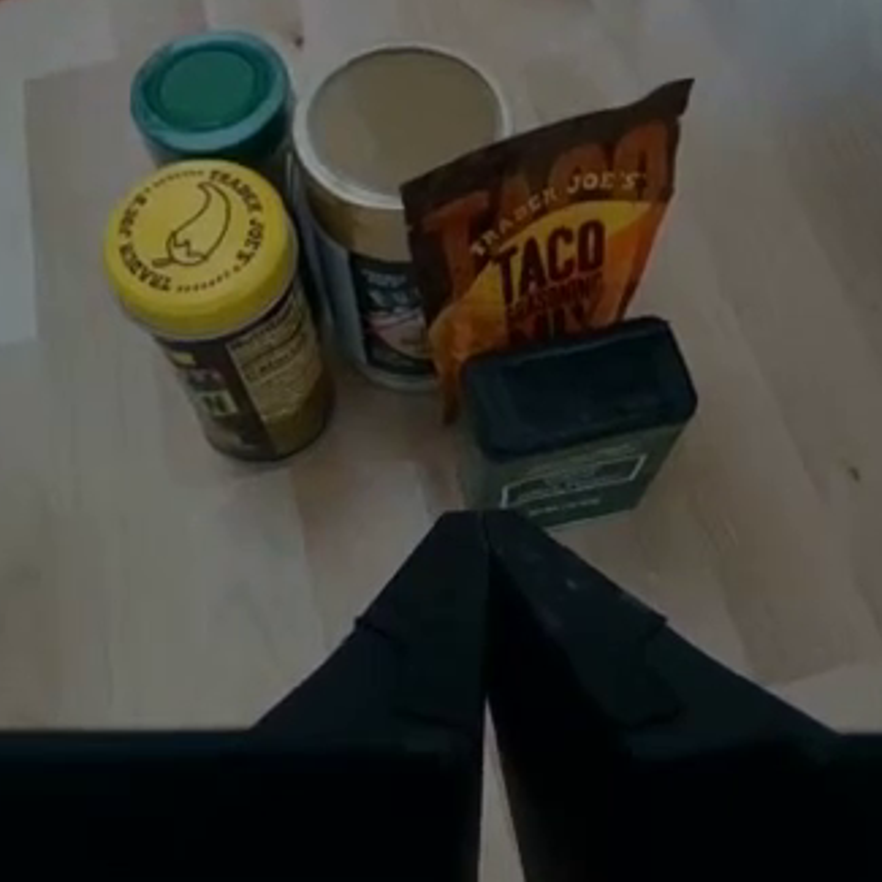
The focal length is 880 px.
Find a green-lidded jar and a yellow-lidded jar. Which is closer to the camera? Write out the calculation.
Green-lidded jar: pixel (207, 101), depth ≈ 24.4 cm
Yellow-lidded jar: pixel (207, 289), depth ≈ 21.8 cm
Comparison: 21.8 < 24.4
Answer: yellow-lidded jar
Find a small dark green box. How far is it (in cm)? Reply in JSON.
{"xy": [579, 416], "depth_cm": 22.9}
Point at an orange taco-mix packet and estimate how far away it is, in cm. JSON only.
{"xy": [554, 218], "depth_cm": 24.0}
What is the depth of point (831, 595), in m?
0.286
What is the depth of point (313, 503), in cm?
30.9
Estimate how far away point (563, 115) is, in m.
0.375
